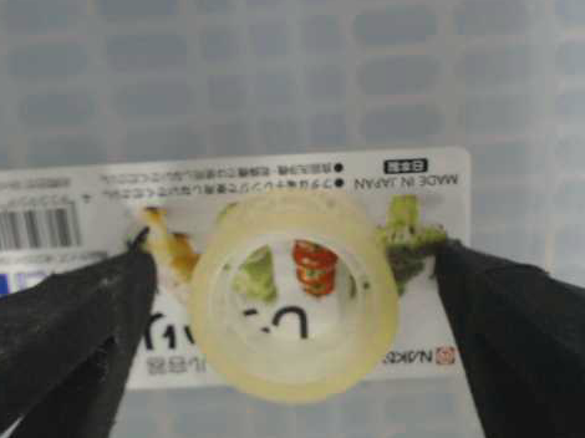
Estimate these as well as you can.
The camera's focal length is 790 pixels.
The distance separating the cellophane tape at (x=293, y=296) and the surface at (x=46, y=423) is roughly 63 millimetres.
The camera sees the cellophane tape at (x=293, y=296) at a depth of 176 millimetres.
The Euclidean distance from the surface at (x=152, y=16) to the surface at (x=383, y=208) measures 62 millimetres.
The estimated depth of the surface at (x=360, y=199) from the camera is 169 millimetres.
